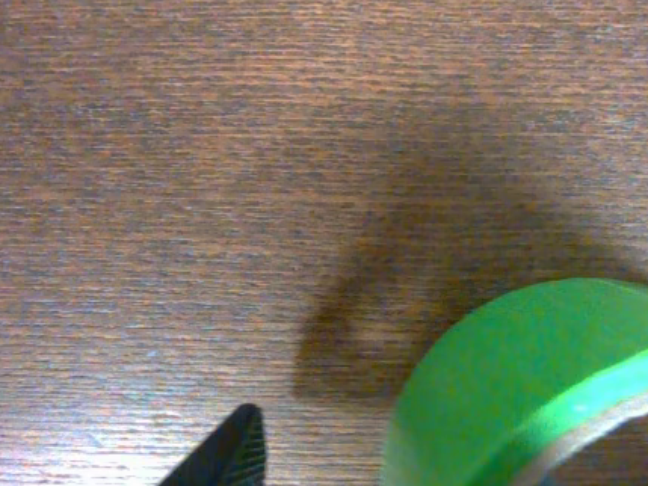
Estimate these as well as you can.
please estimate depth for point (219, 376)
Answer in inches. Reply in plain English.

Judging by eye, point (219, 376) is 4.4 inches from the camera.

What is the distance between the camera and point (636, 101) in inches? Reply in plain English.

The photo places point (636, 101) at a depth of 3.9 inches.

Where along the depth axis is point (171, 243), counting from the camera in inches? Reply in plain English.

Point (171, 243) appears at a camera distance of 4.4 inches.

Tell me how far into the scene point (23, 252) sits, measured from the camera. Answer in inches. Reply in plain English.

The depth at point (23, 252) is 4.5 inches.

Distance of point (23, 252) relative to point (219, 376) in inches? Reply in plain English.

Point (23, 252) lies at a distance from point (219, 376) of about 2.1 inches.

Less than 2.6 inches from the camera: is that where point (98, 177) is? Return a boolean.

False

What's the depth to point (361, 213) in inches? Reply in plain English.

Judging by eye, point (361, 213) is 4.2 inches from the camera.

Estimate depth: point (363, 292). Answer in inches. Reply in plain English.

The camera is separated from point (363, 292) by 4.2 inches.

